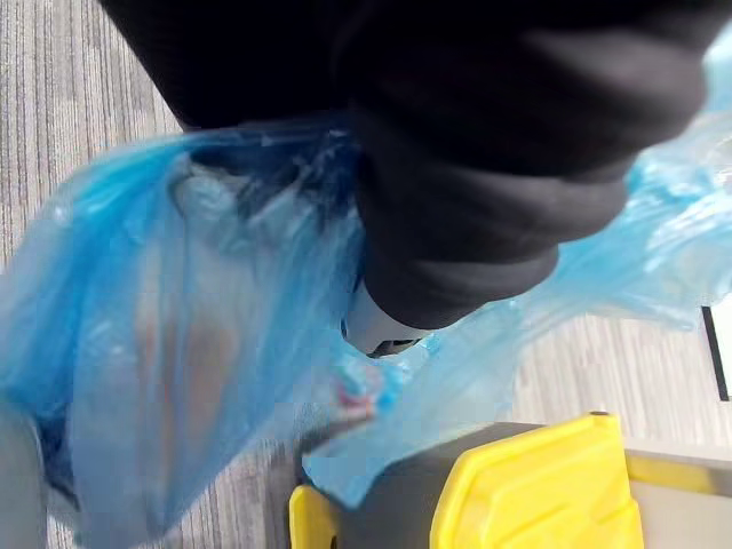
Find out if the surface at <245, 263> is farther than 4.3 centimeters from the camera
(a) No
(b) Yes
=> (b) Yes
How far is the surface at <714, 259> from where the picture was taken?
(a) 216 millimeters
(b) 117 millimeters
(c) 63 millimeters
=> (b) 117 millimeters
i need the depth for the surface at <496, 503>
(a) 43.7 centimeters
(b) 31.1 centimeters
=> (b) 31.1 centimeters
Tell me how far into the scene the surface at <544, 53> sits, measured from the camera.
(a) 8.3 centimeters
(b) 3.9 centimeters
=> (b) 3.9 centimeters
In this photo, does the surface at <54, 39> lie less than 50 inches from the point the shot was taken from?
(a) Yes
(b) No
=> (a) Yes
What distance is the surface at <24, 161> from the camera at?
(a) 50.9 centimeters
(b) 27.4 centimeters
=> (a) 50.9 centimeters
